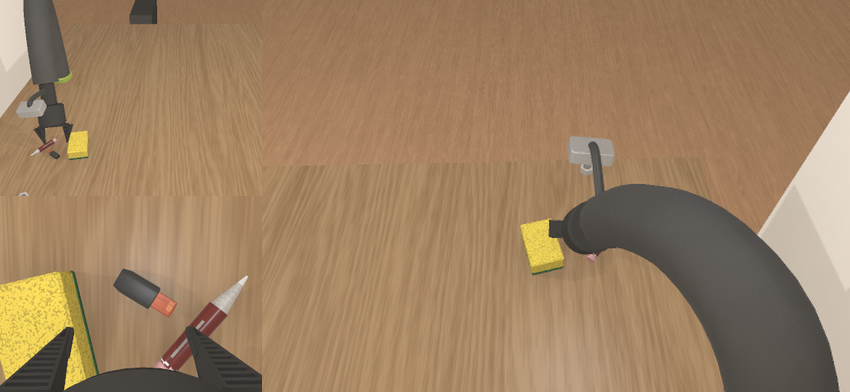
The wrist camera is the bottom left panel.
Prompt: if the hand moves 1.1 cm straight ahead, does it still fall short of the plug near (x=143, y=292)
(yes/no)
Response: Yes

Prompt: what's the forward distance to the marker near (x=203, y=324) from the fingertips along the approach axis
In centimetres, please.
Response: 1.0

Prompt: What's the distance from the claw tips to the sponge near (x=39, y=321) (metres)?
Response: 0.059

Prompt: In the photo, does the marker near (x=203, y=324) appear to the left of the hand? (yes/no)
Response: No

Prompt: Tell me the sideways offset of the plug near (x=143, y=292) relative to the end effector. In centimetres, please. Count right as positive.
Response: 1.1

